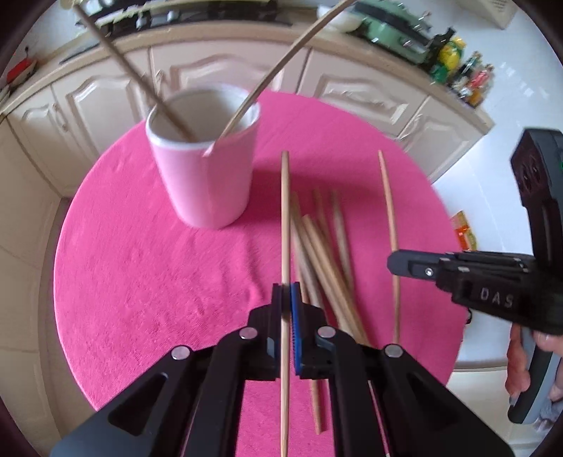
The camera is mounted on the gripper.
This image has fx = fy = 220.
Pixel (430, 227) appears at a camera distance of 26.4 centimeters.
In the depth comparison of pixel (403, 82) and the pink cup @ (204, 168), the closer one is the pink cup @ (204, 168).
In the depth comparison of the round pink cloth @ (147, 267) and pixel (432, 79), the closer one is the round pink cloth @ (147, 267).
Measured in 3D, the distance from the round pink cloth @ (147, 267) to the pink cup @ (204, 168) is 11.0 centimeters.
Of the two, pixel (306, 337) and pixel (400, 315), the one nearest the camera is pixel (306, 337).
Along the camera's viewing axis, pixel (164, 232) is 19.0 centimeters out.
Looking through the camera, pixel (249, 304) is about 17.7 centimeters away.
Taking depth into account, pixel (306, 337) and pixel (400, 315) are 17.8 centimeters apart.
